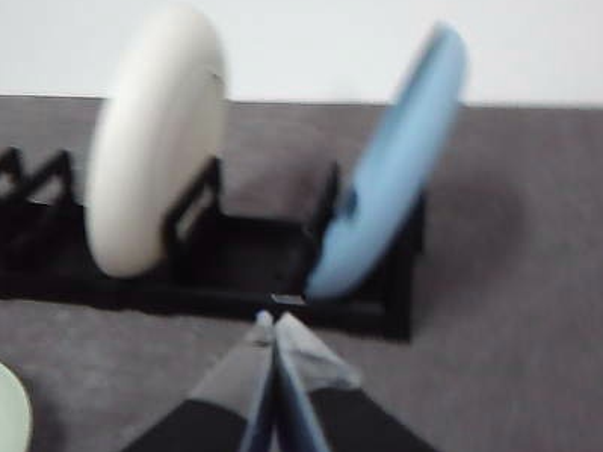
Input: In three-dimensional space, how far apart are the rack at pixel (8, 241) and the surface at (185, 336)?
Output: about 17.3 centimetres
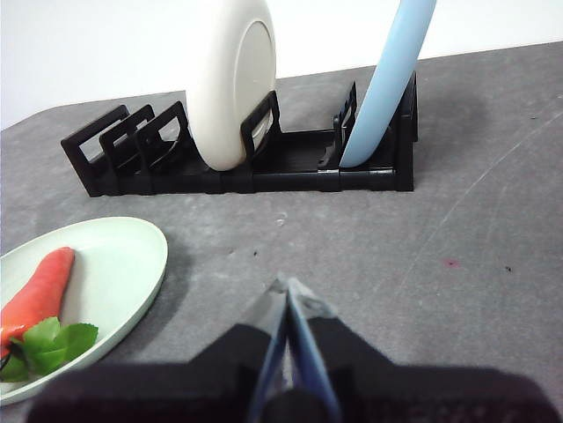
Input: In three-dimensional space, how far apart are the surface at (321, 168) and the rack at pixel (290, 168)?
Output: about 5.6 centimetres
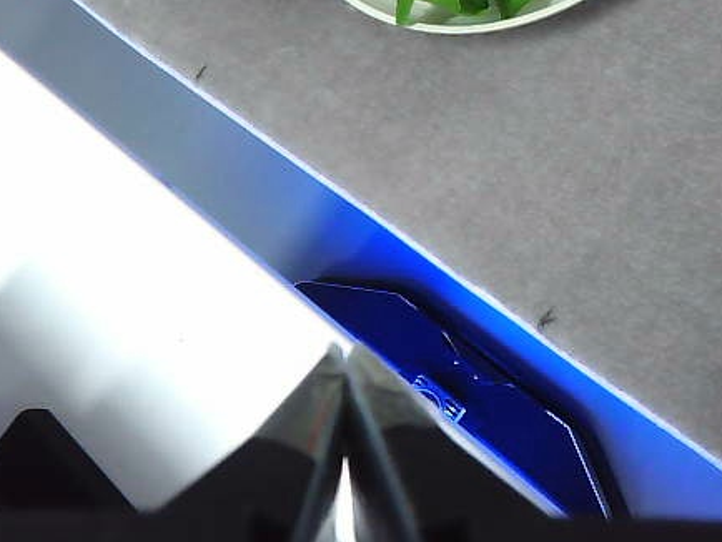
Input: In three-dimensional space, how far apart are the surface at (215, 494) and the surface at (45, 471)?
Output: about 33.3 centimetres
